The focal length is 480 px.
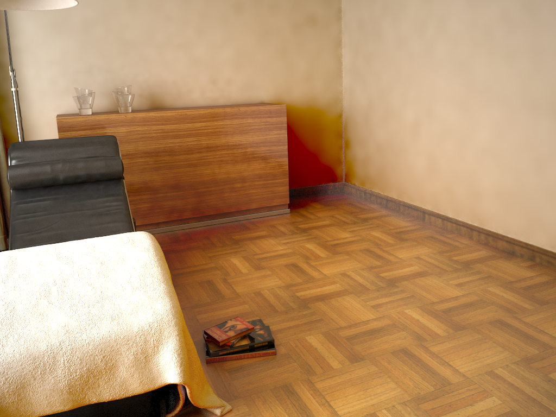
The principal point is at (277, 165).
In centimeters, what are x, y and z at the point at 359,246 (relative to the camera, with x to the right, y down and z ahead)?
(54, 53, 314)

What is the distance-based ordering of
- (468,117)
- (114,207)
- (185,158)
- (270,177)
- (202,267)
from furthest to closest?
(270,177) → (185,158) → (468,117) → (202,267) → (114,207)

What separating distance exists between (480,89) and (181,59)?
2.26m

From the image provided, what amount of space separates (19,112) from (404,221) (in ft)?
8.92

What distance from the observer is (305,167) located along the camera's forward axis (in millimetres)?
4469

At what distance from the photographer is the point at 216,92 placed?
4027 mm

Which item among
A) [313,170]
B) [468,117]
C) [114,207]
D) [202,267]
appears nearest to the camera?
[114,207]

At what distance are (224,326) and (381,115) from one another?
2.51 meters

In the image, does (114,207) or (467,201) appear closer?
(114,207)

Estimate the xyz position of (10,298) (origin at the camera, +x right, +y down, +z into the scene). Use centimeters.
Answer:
(-83, 41, 149)

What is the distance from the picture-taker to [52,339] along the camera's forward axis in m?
1.39

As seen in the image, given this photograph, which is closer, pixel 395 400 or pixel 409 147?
pixel 395 400

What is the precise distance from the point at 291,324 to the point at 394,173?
81.3 inches

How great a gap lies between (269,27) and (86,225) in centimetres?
243

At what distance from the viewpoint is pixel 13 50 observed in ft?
11.1

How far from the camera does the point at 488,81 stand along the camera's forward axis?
2948 millimetres

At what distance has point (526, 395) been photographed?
1637 millimetres

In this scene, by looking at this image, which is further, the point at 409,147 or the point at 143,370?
the point at 409,147

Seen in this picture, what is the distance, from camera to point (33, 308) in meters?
1.47

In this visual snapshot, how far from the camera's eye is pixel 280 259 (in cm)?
295

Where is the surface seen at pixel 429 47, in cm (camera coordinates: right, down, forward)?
(107, -83, 339)

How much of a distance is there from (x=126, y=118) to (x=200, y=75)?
2.77ft

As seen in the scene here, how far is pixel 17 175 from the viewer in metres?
2.45
